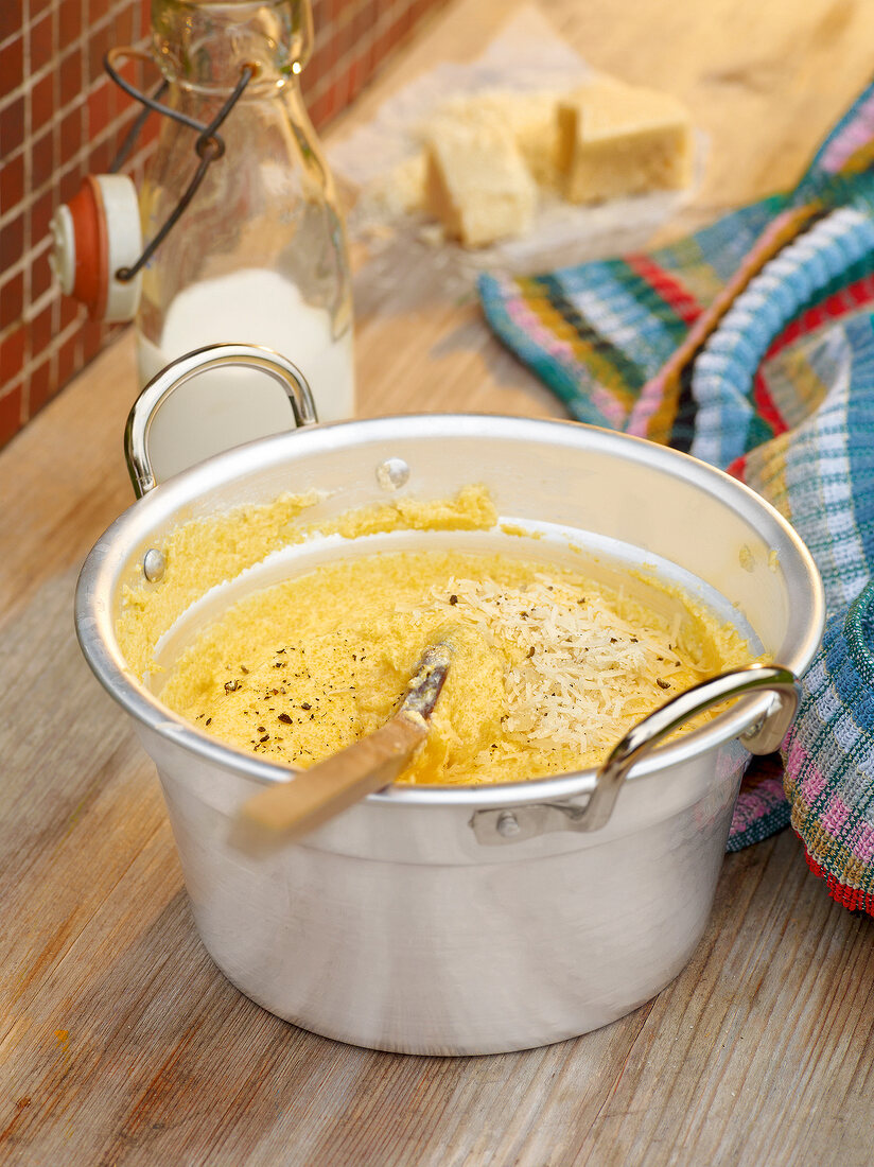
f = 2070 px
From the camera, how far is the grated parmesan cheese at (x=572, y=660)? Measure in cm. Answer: approximately 59.8 centimeters
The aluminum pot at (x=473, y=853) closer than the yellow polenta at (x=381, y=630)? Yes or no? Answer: yes
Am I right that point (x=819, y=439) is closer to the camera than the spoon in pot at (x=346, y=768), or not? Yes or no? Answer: no
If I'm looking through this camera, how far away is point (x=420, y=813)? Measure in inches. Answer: approximately 19.5 inches
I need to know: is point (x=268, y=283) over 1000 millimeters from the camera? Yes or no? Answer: no
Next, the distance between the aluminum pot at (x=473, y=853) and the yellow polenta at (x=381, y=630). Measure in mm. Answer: approximately 123 millimeters
